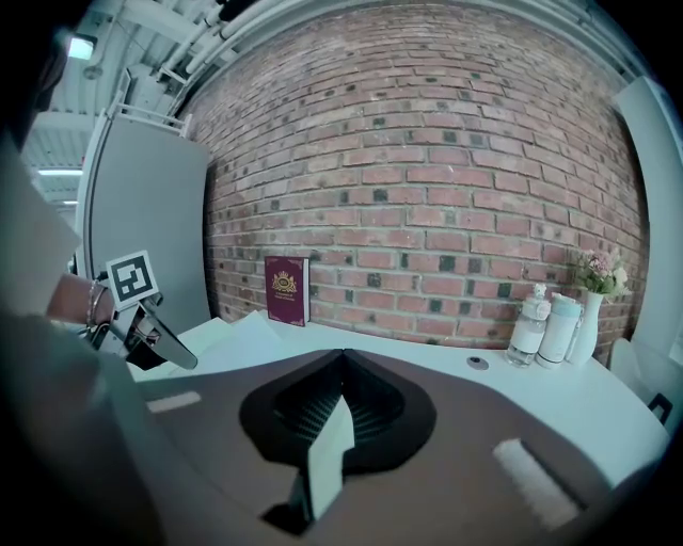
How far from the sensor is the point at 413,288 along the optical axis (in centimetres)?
41.2

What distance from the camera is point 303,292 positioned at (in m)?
0.472

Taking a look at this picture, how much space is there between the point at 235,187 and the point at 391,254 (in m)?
0.701

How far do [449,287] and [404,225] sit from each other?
0.663 ft

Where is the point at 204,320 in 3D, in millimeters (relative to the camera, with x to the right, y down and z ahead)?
(-703, 252, 635)

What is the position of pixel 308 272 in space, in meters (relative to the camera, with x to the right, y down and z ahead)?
(-0.115, 0.007, 0.505)

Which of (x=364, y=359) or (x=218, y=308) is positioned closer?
(x=364, y=359)

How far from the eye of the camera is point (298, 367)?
7.7 centimetres

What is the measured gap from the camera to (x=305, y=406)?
0.067m

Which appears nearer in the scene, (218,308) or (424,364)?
(424,364)

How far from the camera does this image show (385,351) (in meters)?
0.389

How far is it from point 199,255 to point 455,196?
100.1 centimetres

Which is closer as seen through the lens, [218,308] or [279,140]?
[279,140]

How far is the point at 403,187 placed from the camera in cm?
38.4

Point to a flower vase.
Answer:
(594, 287)

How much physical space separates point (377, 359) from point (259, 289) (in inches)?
24.47

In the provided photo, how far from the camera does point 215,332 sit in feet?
1.247

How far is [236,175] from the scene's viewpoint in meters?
0.571
